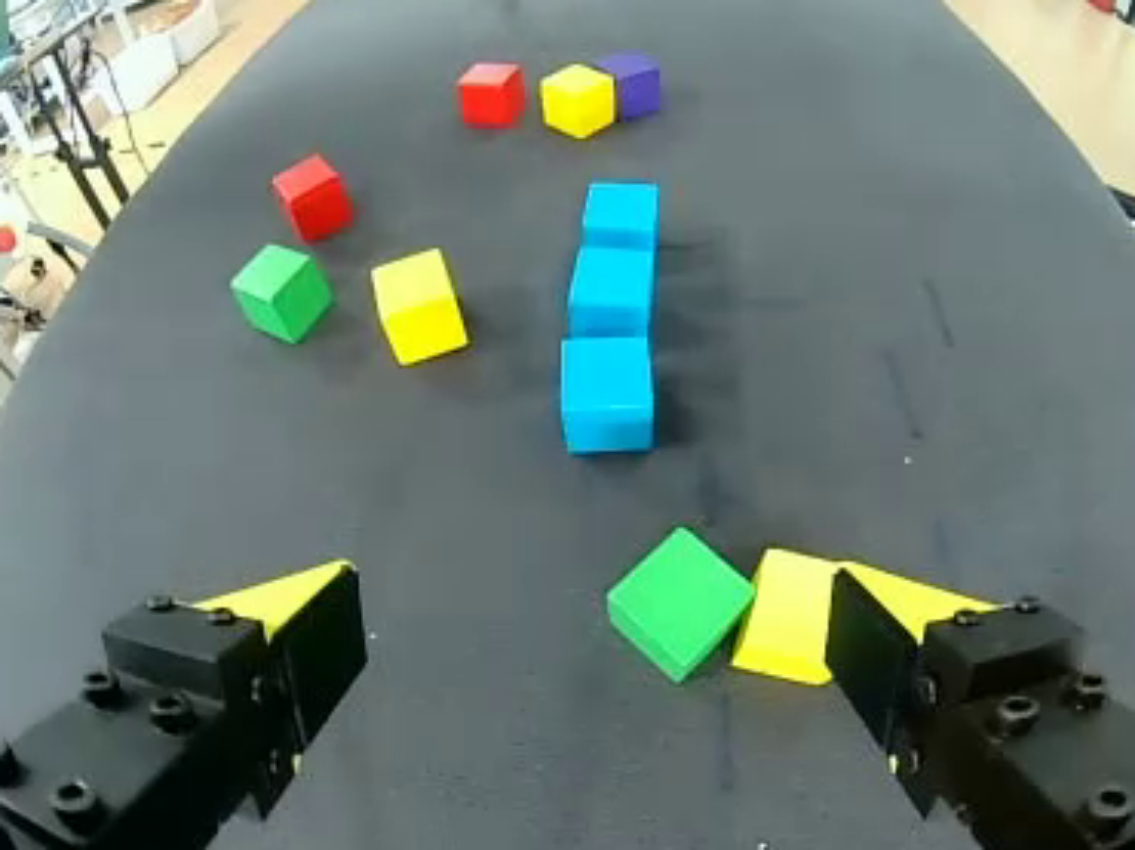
If the camera image is displayed rotated a half-turn, which side, right or left, would the blue cube near (608, 369) be on relative to the yellow cube near (418, 305)?
Left
If the two objects were actually the same size, which would look smaller in the image, the yellow cube near (418, 305) or the green cube near (676, 606)?
The yellow cube
If you stood opposite the camera facing the lens, which side is the red cube near (314, 197) on, right or left?
Right
Which side edge, right or left, would the red cube near (314, 197) leave the frame through if it took the shortest horizontal path out?
Left
If a text caption were centered exactly between the green cube near (676, 606) and the yellow cube near (418, 305), on which side of the caption would the green cube near (676, 606) be: right or left?
Right
If they were matching objects, which would take up fewer pixels in this wrist-camera shot, the green cube near (676, 606) or the yellow cube near (418, 305)?
The yellow cube
